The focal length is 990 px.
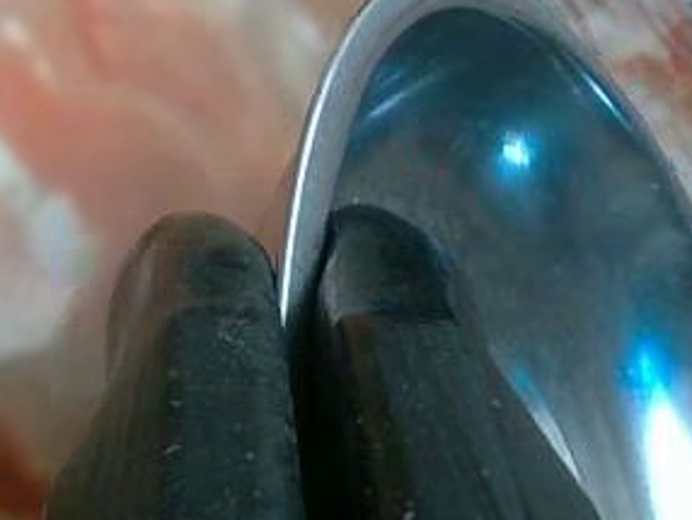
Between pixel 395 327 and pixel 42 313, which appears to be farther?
pixel 42 313

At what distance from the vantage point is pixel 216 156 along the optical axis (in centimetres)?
22.0

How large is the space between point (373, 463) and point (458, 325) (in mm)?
18

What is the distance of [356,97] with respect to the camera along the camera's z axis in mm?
115

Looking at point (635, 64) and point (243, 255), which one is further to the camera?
point (635, 64)

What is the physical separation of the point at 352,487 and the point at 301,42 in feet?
0.746

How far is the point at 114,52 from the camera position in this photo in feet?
0.693

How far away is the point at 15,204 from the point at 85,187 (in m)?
0.019

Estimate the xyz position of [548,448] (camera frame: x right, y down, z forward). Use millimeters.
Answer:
(14, 13, 71)

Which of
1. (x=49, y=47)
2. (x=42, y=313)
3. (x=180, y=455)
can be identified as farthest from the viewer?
(x=49, y=47)

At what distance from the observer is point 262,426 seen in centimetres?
6.5

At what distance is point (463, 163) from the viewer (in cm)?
19.9

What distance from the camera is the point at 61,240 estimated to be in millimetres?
172

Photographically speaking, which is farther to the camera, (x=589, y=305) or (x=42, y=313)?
(x=589, y=305)

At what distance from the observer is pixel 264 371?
0.228ft

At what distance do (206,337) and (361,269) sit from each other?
2.1 centimetres

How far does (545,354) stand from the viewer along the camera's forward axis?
8.83 inches

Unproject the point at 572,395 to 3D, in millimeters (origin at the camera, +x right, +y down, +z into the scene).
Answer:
(50, 30, 228)

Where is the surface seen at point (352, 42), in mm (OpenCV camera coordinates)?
(1, -27, 121)

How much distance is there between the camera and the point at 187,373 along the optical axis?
6.7 cm

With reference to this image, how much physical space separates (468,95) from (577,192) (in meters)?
0.043

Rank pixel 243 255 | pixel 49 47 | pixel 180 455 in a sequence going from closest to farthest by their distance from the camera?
pixel 180 455 < pixel 243 255 < pixel 49 47

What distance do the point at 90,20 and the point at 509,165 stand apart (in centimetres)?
9.6
